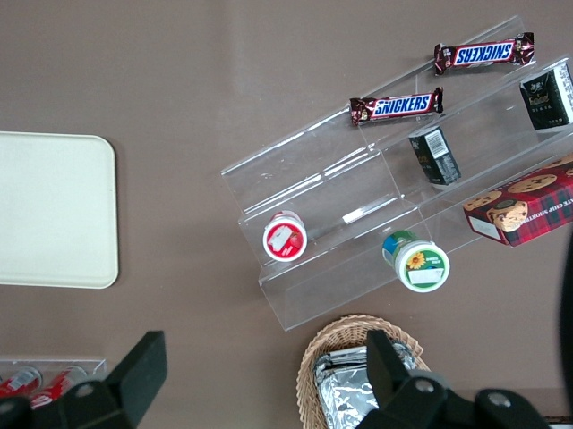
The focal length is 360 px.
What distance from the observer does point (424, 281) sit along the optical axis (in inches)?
13.63

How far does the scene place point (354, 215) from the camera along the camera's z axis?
57.5 centimetres

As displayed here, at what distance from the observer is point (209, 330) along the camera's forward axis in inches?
24.31

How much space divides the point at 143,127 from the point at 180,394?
0.47 metres

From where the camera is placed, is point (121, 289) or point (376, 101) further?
point (121, 289)

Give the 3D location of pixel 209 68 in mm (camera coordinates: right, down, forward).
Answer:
(-126, -221, 547)

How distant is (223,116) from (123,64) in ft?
0.56

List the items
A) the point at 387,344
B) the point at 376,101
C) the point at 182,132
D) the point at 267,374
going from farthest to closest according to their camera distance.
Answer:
the point at 267,374 > the point at 182,132 > the point at 376,101 > the point at 387,344

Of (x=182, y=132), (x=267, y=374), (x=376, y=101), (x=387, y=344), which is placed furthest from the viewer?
(x=267, y=374)

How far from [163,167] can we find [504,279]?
0.59 metres

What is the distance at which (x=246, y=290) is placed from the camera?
0.60 meters

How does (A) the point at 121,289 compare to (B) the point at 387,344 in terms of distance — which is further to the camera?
(A) the point at 121,289

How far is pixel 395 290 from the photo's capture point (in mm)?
601

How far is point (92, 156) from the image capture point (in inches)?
22.50

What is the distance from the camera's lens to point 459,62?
50.6cm

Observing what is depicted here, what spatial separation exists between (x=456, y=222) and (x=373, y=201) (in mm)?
126

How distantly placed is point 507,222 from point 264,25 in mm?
427

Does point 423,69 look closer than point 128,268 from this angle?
Yes

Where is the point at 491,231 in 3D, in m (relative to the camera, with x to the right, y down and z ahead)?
(0.210, 0.021, 0.376)

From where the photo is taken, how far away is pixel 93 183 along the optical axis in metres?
0.58

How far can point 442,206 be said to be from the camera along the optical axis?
537 millimetres

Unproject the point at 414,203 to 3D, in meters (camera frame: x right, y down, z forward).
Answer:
(0.190, -0.013, 0.554)

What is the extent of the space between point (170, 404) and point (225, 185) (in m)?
0.41
